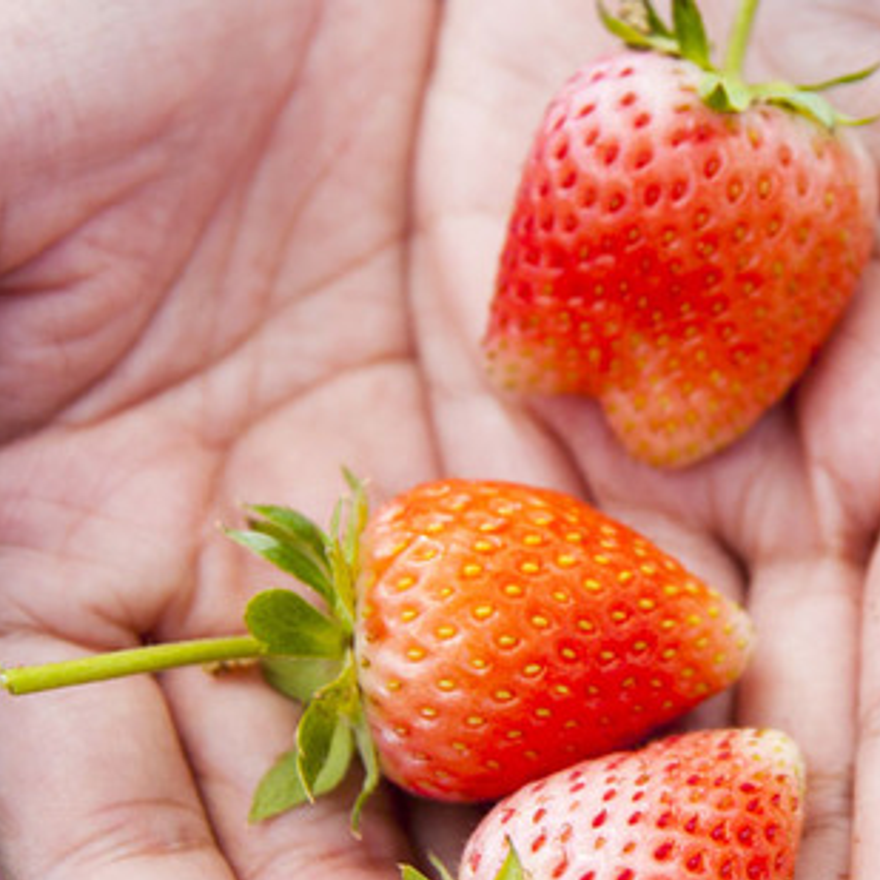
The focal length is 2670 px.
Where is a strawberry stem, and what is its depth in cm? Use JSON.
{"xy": [129, 662], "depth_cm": 22.3}
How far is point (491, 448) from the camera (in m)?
0.257
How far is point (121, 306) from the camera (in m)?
0.244
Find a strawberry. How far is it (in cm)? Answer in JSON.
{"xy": [457, 639], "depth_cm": 22.6}
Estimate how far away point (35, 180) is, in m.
0.234
